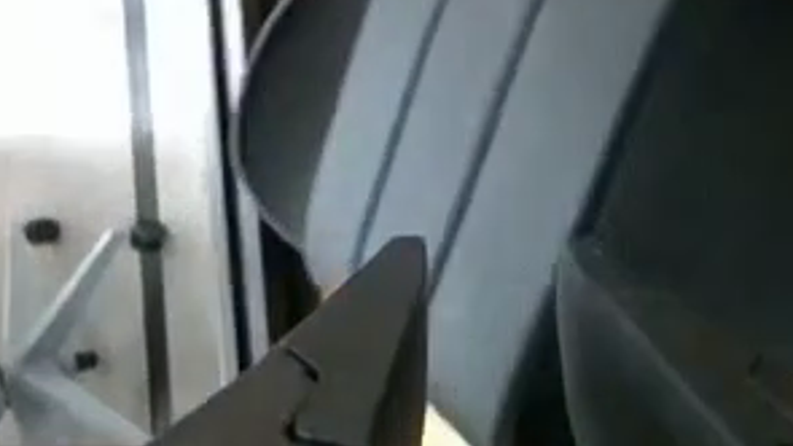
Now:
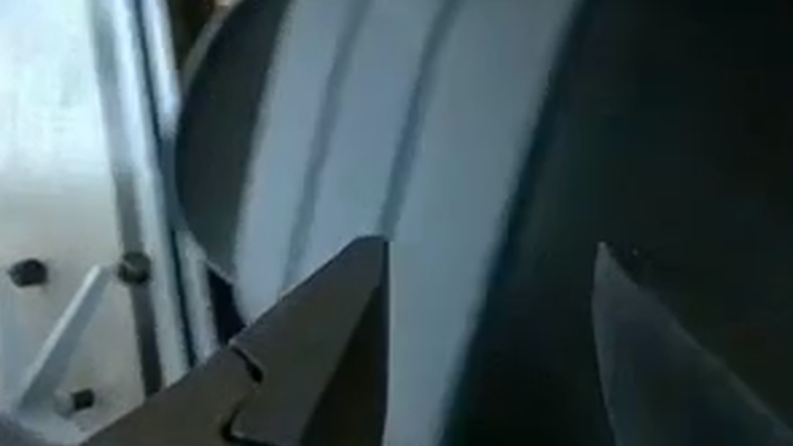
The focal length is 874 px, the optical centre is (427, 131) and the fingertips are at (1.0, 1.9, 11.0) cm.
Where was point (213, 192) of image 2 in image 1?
[285, 160]
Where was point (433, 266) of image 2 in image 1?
[511, 241]
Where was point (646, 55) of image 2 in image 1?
[731, 49]
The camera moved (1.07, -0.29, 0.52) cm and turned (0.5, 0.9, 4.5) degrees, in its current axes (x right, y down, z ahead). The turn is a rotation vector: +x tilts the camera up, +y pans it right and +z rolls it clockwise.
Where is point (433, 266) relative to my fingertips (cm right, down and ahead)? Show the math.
Same point in image 1: (511, 241)
Lens distortion: small
Without the rotation = (511, 241) rotated by (-0.5, -0.9, -4.5) degrees = (506, 242)
Parallax in x = 506 - 433 = 73 px
Pixels from centre = 506 - 427 = 79 px
Depth = (focal length * move right - pixels from centre * move ahead) / parallax = (874 * 1.07 - 79 * 0.52) / 73 = (935.18 - 41.08) / 73 = 894.1 / 73 = 12.2 cm
Right of the camera = (x - centre x) * depth / focal length = (433 - 427) * 12.2 / 874 = 0.1 cm
Down from the camera = (y - centre y) * depth / focal length = (266 - 131) * 12.2 / 874 = 1.9 cm
Offset = (right, down, depth) - fingertips = (0.1, 1.9, 12.2) - (1.0, 1.9, 11.0) = (-0.9, 0.0, 1.2) cm
Between the fingers? maybe
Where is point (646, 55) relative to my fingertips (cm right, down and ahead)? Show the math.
Same point in image 1: (731, 49)
Lens distortion: small
Without the rotation = (731, 49) rotated by (-0.5, -0.9, -4.5) degrees = (708, 34)
Parallax in x = 708 - 646 = 62 px
Pixels from centre = 708 - 427 = 281 px
Depth = (focal length * move right - pixels from centre * move ahead) / parallax = (874 * 1.07 - 281 * 0.52) / 62 = (935.18 - 146.12) / 62 = 789.06 / 62 = 12.7 cm
Right of the camera = (x - centre x) * depth / focal length = (646 - 427) * 12.7 / 874 = 3.2 cm
Down from the camera = (y - centre y) * depth / focal length = (55 - 131) * 12.7 / 874 = -1.1 cm
Offset = (right, down, depth) - fingertips = (3.2, -1.1, 12.7) - (1.0, 1.9, 11.0) = (2.2, -3.0, 1.7) cm
Between the fingers? no
